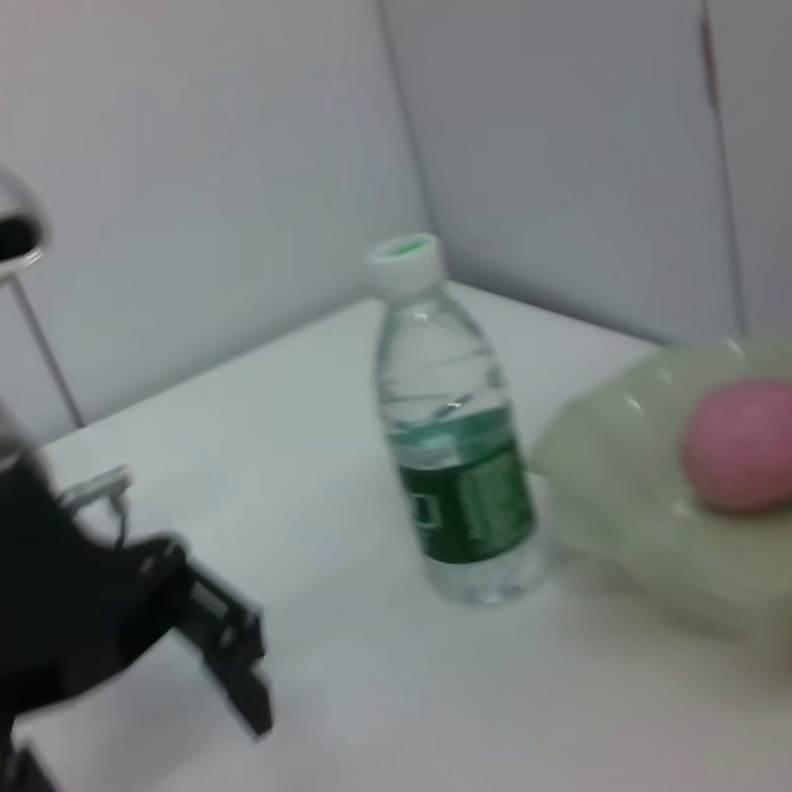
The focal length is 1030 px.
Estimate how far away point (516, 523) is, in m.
0.481
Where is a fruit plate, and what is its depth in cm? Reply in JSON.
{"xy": [646, 515], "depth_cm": 50.7}
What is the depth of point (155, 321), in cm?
87.6
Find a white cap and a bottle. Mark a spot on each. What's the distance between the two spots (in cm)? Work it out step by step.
White cap: pixel (407, 264), depth ≈ 43.3 cm
Bottle: pixel (445, 409), depth ≈ 45.2 cm
Difference in the image plane ≈ 6.4 cm
Depth difference = 45.2 - 43.3 = 1.9 cm
Total distance = √(difference in the image plane² + depth difference²) = √(6.4² + 1.9²) = 6.7 cm
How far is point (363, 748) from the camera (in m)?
0.440
